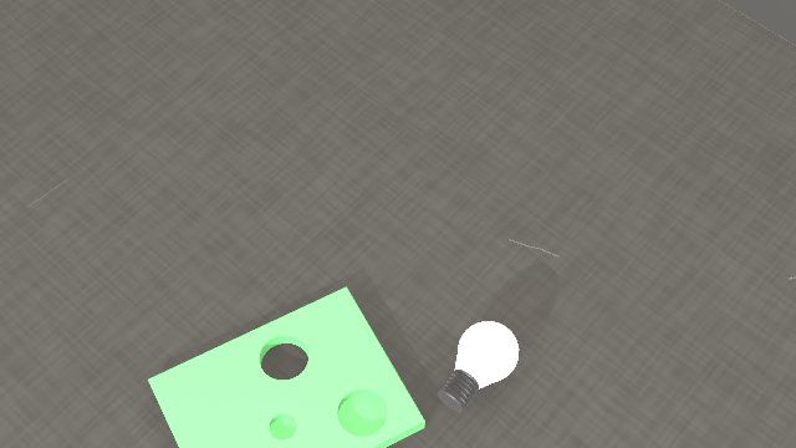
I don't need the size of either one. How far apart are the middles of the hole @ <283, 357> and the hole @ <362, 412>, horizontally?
46 mm

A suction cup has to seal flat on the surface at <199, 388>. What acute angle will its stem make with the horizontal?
90°

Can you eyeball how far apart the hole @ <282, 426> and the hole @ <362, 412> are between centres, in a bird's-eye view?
36 mm

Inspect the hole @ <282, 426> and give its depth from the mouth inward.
4 mm

